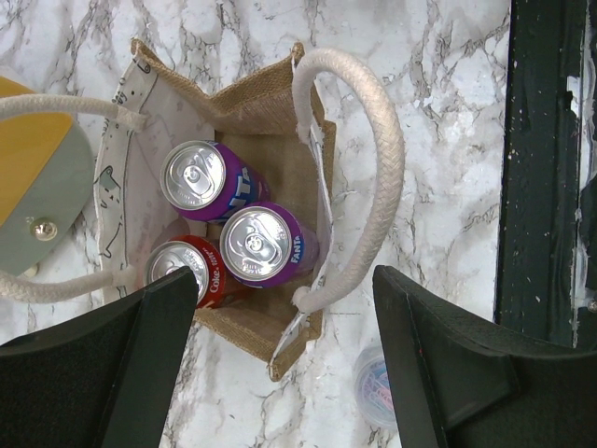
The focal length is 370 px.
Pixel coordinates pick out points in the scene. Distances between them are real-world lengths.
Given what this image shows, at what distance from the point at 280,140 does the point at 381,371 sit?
0.804 feet

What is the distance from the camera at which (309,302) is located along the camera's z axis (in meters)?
0.200

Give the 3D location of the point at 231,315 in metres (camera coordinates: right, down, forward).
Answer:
(-0.052, 0.064, 0.269)

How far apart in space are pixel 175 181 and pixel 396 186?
0.199 m

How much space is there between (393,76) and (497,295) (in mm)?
238

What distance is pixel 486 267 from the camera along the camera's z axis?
342 mm

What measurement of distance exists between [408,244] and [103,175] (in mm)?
268

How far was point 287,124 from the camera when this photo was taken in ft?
1.026

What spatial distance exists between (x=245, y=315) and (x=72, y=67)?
0.385 metres

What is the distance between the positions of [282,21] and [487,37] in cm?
21.4

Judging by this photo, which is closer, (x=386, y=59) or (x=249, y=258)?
(x=249, y=258)

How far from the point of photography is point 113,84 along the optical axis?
430 millimetres

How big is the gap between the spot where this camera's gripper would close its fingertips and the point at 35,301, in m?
0.129

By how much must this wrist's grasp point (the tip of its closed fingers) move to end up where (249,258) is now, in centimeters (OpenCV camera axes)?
(-3.1, 0.3, 11.5)

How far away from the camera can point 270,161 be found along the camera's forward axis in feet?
1.266

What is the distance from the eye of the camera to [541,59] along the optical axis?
349mm

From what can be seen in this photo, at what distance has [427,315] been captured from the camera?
91 mm

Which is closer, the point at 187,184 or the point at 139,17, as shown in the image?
the point at 187,184

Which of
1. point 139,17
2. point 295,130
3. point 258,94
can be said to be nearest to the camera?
point 258,94

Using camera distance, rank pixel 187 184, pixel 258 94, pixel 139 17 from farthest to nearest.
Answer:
pixel 139 17, pixel 187 184, pixel 258 94

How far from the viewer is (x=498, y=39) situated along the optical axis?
35.8 centimetres

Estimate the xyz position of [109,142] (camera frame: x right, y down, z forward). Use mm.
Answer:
(-135, -61, 255)

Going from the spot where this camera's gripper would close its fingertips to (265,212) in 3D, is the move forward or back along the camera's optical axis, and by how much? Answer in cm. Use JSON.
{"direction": "forward", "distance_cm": 11.7}

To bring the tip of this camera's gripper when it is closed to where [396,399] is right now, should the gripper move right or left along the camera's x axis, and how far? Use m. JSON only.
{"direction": "right", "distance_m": 0.038}

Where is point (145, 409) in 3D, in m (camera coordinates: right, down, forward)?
(-0.043, 0.049, 0.099)

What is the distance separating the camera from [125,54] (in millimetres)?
432
